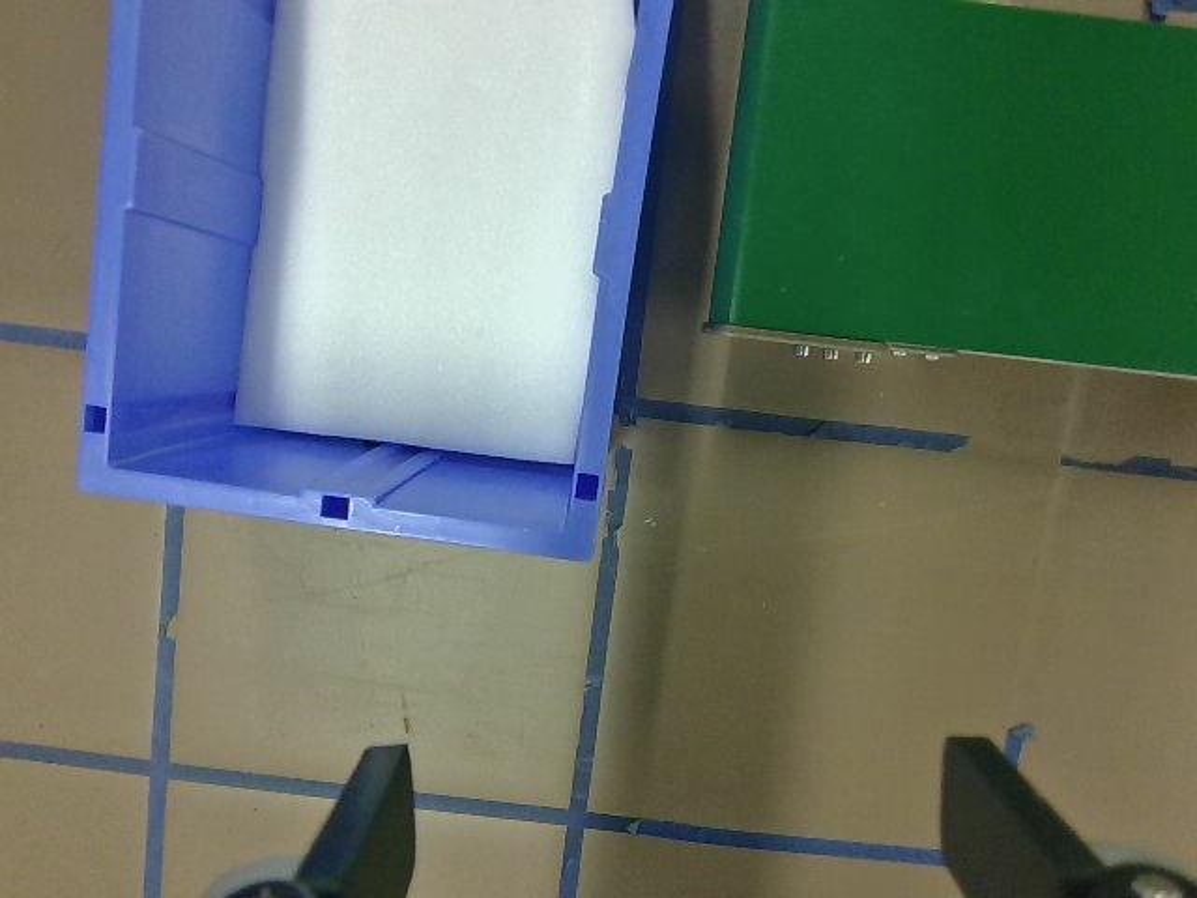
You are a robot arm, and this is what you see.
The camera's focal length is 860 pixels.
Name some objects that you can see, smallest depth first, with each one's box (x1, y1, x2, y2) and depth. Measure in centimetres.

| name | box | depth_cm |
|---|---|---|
| blue plastic bin | [80, 0, 673, 559] | 35.4 |
| green box | [711, 0, 1197, 374] | 37.9 |
| white foam sheet | [238, 0, 634, 462] | 42.1 |

